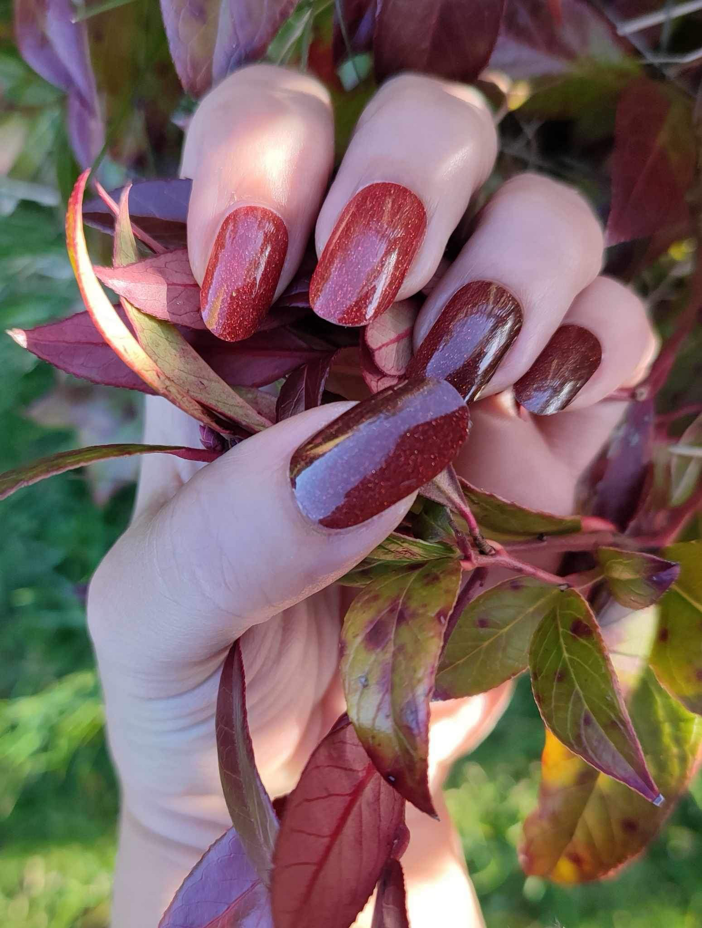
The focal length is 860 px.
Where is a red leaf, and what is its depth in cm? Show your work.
Pixel: (243, 767)
Opposite edges: (232, 645), (265, 883)
Size in pixels = sqrt((265 - 232)^2 + (883 - 645)^2) = 240 px
True size: about 3.8 cm
Distance = focal length * true size / size in pixels = 860 * 3.8 / 240 = 13.6 cm
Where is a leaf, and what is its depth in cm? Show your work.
Pixel: (397, 670)
Opposite edges: (401, 794), (406, 570)
Size in pixels = sqrt((406 - 401)^2 + (794 - 570)^2) = 224 px
True size: about 3.1 cm
Distance = focal length * true size / size in pixels = 860 * 3.1 / 224 = 11.9 cm
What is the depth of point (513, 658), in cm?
15.2
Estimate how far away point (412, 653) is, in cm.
11.4
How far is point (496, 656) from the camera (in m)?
0.15
